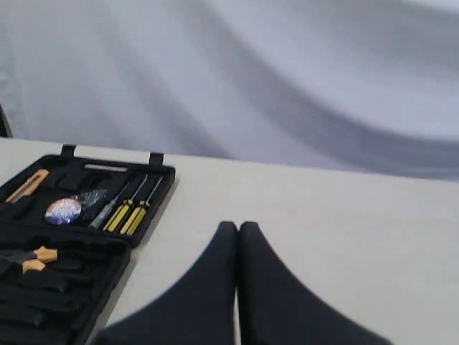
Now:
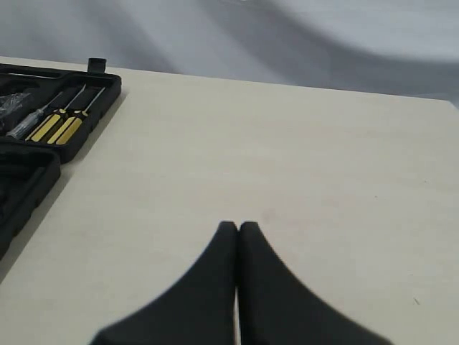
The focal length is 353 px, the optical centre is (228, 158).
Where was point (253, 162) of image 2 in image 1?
[286, 248]
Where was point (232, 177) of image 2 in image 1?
hidden
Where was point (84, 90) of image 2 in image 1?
[146, 180]
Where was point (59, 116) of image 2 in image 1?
[128, 207]
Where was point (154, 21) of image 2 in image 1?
[201, 108]
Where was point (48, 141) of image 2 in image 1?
[121, 231]
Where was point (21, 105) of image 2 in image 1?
[99, 198]
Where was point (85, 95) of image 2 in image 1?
[147, 184]
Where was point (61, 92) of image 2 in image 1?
[128, 182]
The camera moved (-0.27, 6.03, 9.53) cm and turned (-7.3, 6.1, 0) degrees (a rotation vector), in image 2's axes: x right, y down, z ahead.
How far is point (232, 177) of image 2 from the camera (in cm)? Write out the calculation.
In image 1: hidden, so can't triangulate
Depth by eye ~ 42.4 cm
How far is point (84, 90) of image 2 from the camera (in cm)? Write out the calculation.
In image 1: (146, 180)
Lens distortion: small
With the camera's turn undone = (146, 180) rotated by (7.3, -6.1, 0) degrees = (105, 135)
Disparity in y = 135 - 90 = 45 px
Pixels from centre = 135 - 158 = -23 px
Depth = (focal length * move down - pixels from centre * move ahead) / disparity = (353 * 6.03 - (-23) * 9.53) / 45 = (2128.59 - (-219.19)) / 45 = 2347.78 / 45 = 52.2 cm
